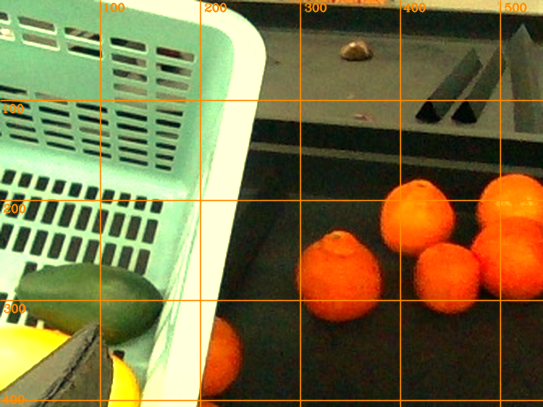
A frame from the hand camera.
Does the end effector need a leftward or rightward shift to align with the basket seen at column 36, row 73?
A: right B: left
B
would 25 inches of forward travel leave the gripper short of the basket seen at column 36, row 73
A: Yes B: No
B
